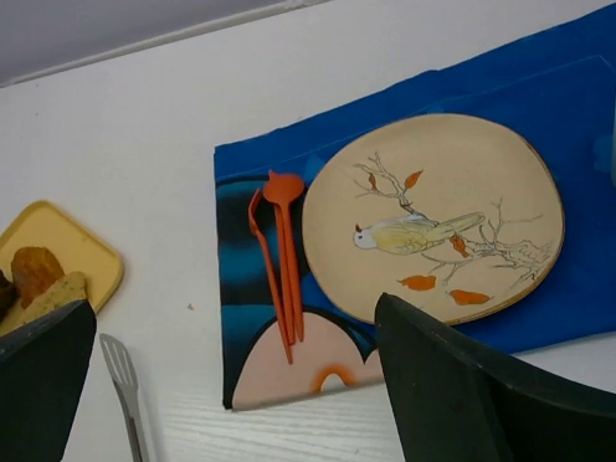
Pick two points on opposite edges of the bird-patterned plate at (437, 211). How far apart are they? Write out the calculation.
True size ≈ 19.5 cm
Opposite edges: (303, 219), (563, 219)
Size in the image = 563 − 303 = 260 px
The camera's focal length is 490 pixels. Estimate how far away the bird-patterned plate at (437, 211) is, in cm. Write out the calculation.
Depth = focal length × true size / size in the image = 490 × 19.5 / 260 = 36.8 cm
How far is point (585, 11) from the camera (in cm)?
45.3
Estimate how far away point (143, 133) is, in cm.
63.0
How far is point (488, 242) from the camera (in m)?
0.37
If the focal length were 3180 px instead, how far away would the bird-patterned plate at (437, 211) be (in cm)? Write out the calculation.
Depth = focal length × true size / size in the image = 3180 × 19.5 / 260 = 238.5 cm
